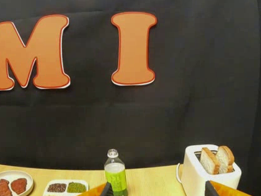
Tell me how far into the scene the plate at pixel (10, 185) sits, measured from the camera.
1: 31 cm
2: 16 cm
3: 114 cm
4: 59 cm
4
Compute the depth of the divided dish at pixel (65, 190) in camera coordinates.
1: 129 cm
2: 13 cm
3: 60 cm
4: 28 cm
3
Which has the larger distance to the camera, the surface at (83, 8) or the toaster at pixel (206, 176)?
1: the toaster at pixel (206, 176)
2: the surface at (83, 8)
2
